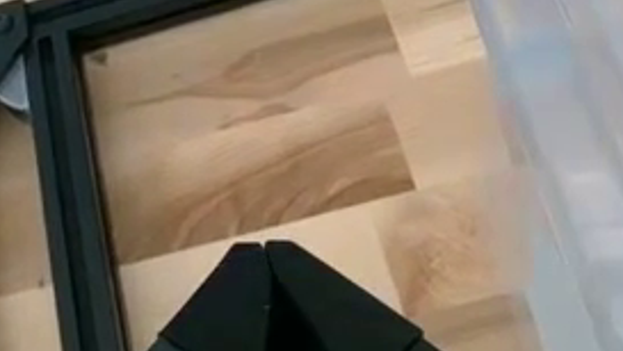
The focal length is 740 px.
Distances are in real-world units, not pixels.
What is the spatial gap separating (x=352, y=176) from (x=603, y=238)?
0.086 m

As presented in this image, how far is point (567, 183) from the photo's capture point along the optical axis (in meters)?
0.276

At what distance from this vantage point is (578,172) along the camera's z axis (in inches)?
10.94

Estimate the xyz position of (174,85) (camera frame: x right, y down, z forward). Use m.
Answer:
(-0.058, -0.038, 0.306)

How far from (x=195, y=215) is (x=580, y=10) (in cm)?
16.4

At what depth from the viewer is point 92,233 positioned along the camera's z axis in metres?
0.265

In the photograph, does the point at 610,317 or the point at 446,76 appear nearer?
the point at 610,317

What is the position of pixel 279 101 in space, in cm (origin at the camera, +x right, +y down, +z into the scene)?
(-1.4, -3.0, 30.1)

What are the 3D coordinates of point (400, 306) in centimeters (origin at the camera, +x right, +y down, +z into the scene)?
(3.0, 4.6, 27.1)

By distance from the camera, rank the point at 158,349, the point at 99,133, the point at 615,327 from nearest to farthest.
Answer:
the point at 158,349
the point at 615,327
the point at 99,133

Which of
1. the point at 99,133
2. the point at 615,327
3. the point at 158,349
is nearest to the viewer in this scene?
the point at 158,349

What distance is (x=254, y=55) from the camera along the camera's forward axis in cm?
30.9

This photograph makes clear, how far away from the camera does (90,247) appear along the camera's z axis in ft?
0.862

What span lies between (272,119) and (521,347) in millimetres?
121

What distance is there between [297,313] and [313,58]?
0.233m

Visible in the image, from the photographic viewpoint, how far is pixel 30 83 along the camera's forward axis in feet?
0.935

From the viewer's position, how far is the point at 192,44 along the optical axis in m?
0.313

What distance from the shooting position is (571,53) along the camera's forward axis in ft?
0.956

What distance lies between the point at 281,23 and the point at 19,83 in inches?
4.43

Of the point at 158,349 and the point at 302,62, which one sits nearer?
the point at 158,349

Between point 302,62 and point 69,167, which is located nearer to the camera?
point 69,167

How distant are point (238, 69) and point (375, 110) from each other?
0.192ft

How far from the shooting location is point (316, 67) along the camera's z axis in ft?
1.005
